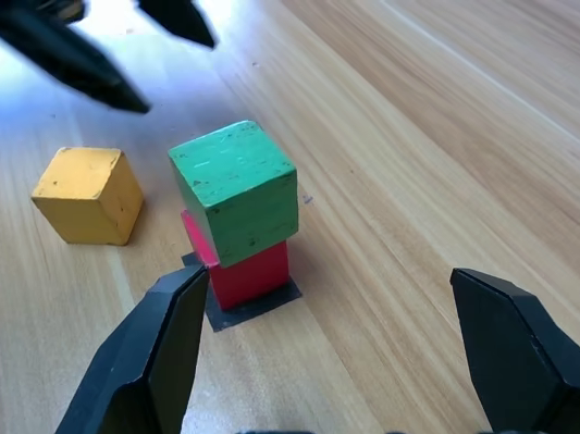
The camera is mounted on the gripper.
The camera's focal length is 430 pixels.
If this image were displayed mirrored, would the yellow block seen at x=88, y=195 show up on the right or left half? right
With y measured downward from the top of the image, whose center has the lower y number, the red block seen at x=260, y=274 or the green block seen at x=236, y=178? the green block
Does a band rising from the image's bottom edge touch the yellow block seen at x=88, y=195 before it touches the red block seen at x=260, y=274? no
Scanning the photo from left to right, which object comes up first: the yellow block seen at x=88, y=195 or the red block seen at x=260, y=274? the yellow block
